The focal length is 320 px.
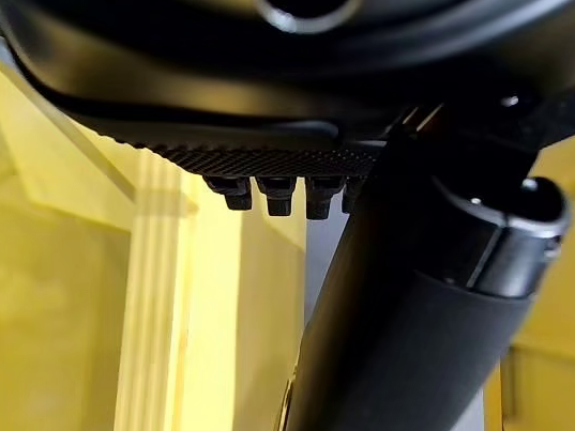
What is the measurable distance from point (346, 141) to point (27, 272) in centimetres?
58.5

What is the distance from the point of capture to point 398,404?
65 mm

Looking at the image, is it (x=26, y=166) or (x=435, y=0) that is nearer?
(x=435, y=0)

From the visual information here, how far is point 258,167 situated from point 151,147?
0.028 metres

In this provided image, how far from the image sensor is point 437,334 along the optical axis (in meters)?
0.059

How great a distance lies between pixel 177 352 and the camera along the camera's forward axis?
0.231 meters

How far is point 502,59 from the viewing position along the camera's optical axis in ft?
0.152

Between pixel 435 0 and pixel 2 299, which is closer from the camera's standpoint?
pixel 435 0

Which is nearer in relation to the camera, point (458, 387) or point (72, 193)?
point (458, 387)

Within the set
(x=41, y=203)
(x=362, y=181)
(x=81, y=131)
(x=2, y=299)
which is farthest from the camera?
(x=81, y=131)

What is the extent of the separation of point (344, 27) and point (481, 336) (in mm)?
58

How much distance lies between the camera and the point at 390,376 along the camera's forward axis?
0.064 meters

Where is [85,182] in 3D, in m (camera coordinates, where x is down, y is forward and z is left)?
(-0.057, 0.596, 0.358)

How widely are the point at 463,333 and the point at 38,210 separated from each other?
0.612 metres

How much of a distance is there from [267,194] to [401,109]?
102mm

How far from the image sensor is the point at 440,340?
0.193ft

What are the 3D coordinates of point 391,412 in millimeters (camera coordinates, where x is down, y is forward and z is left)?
(43, 66, -23)

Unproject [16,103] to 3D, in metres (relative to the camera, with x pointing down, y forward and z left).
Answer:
(-0.160, 0.490, 0.387)

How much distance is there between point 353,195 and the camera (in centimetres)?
13.9

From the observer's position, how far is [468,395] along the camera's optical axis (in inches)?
2.52

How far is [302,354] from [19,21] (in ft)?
0.268

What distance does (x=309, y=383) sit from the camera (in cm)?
7.3

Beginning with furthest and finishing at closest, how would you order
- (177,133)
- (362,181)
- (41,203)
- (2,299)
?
(41,203) → (2,299) → (362,181) → (177,133)
